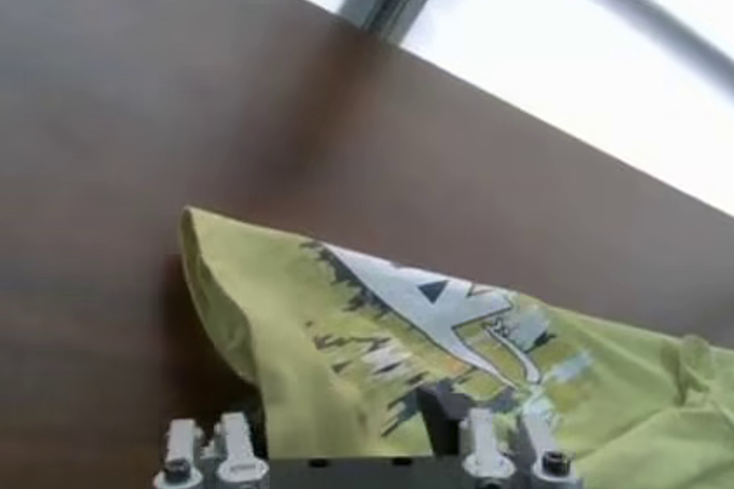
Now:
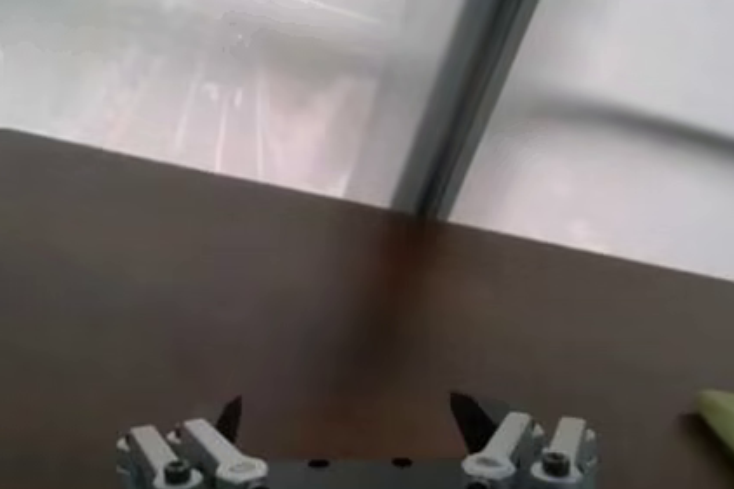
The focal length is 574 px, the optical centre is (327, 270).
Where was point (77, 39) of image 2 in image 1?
out of view
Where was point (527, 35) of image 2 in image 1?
out of view
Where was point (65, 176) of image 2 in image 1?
out of view
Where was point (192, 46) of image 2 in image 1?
out of view
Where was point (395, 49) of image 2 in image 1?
out of view
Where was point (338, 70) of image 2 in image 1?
out of view
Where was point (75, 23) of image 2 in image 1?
out of view
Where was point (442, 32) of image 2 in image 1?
out of view
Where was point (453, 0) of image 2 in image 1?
out of view
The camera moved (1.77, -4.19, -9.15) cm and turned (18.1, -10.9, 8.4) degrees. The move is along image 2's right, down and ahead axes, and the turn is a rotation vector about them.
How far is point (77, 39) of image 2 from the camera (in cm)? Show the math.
Match in image 1: out of view, so can't triangulate
Depth ~ 69.4 cm
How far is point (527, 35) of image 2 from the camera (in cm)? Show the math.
Match in image 1: out of view, so can't triangulate
Depth ~ 76.4 cm
